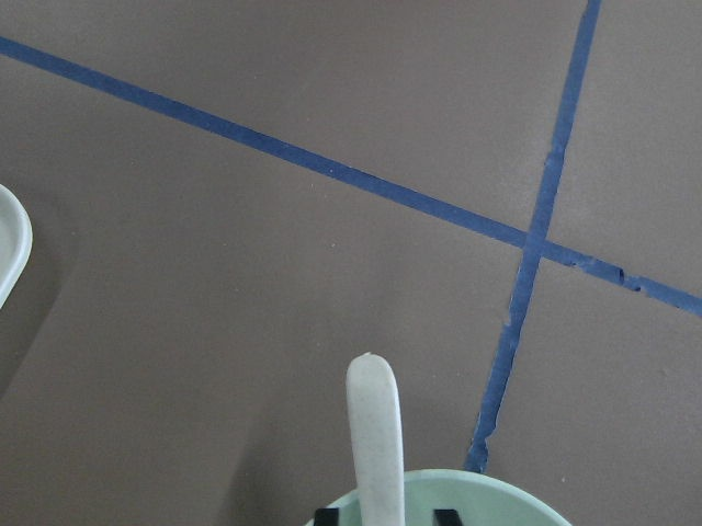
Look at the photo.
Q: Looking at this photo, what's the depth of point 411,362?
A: approx. 246 millimeters
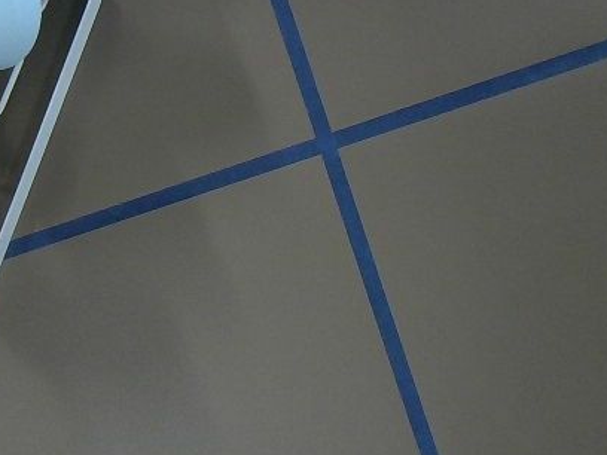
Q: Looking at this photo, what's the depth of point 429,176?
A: approx. 403 millimeters
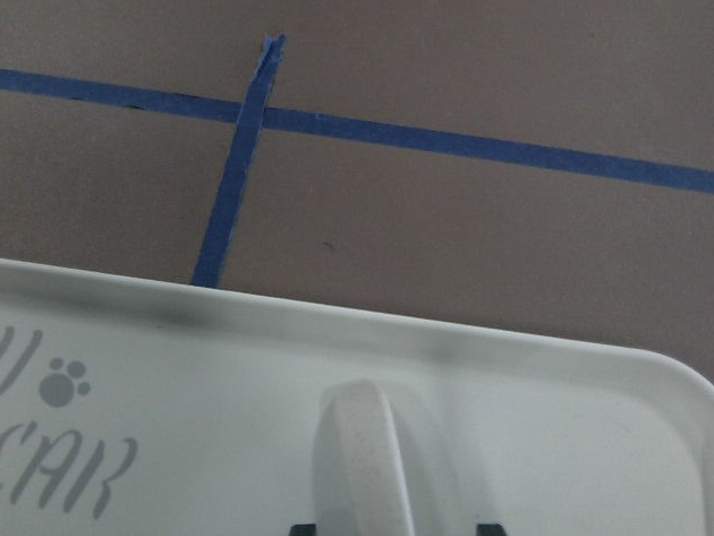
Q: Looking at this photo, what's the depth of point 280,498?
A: approx. 167 millimeters
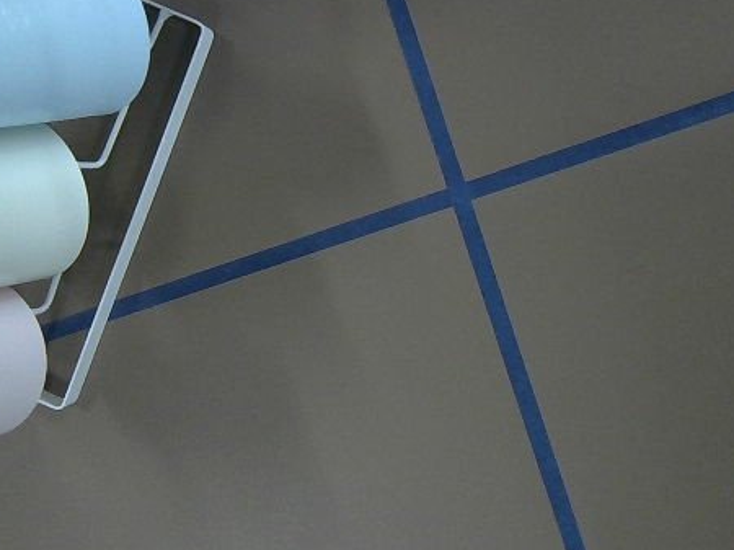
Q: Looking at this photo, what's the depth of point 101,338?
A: approx. 444 millimeters
